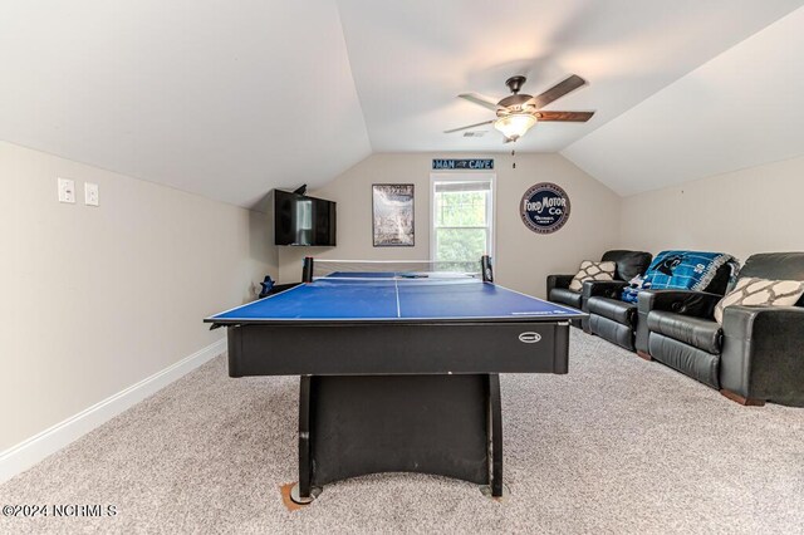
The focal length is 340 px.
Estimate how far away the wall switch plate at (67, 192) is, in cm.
180.6
